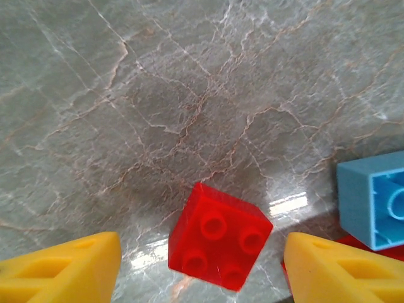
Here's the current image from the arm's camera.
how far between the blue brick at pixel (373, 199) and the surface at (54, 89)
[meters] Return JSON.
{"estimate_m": 0.129}
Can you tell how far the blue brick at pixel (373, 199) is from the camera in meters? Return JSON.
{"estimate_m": 0.092}
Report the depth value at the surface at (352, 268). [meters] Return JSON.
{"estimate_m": 0.071}
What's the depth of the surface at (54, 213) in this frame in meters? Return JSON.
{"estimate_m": 0.105}
